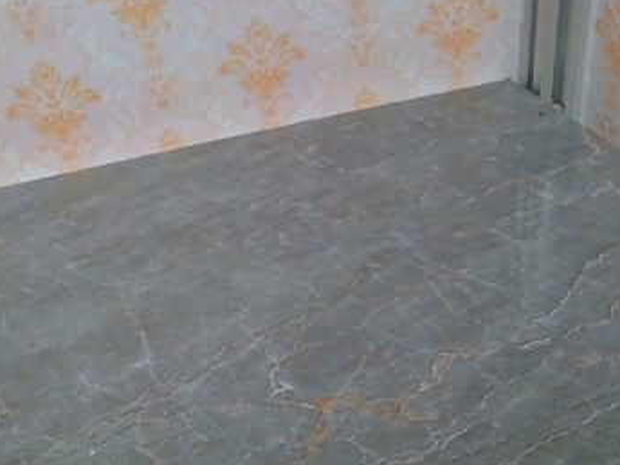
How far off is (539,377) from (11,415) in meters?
0.203

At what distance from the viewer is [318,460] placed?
0.769 ft

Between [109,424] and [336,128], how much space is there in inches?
10.57

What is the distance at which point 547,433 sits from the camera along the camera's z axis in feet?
0.770

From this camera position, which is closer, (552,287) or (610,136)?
(552,287)

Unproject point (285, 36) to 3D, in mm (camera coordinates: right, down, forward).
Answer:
(-17, -132, 485)

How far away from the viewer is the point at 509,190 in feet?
1.233

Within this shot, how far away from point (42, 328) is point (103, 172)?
0.523 feet

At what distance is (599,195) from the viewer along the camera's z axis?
1.182ft

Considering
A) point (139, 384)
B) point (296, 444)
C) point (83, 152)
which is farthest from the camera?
point (83, 152)

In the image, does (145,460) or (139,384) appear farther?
(139,384)

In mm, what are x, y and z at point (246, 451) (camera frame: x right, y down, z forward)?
(-22, 77, 242)

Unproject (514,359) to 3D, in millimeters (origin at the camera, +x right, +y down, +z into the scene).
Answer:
(77, 48, 266)

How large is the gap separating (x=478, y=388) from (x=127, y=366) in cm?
14.1

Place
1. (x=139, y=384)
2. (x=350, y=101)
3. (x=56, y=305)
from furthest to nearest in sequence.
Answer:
1. (x=350, y=101)
2. (x=56, y=305)
3. (x=139, y=384)

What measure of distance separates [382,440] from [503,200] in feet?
0.563

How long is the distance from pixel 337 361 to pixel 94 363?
0.103m

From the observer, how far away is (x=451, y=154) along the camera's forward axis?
16.47 inches

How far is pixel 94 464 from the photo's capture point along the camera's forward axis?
0.243 meters

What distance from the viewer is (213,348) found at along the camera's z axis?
0.955 ft

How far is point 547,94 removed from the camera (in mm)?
518

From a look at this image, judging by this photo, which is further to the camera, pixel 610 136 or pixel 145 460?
pixel 610 136

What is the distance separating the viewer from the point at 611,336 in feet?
0.891
